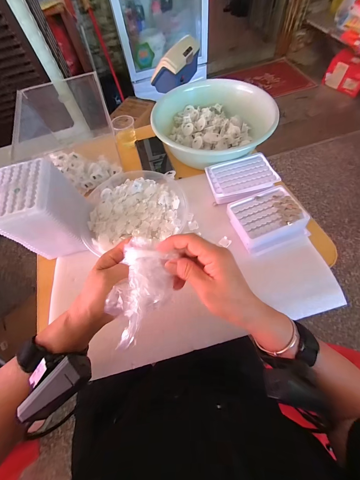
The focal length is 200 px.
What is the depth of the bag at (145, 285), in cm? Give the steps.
Edges: (153, 243), (117, 347)
Physical size ~ 12.9 cm
Apparent size = sqrt((153 - 117)**2 + (347 - 243)**2) = 110 px
Distance = focal length * physical size / apparent size = 200 * 12.9 / 110 = 23.5 cm
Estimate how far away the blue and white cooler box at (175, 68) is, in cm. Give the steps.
Edges: (198, 41), (153, 86)
Physical size ~ 28.3 cm
Apparent size = sqrt((198 - 153)**2 + (86 - 41)**2) = 64 px
Distance = focal length * physical size / apparent size = 200 * 28.3 / 64 = 88.4 cm
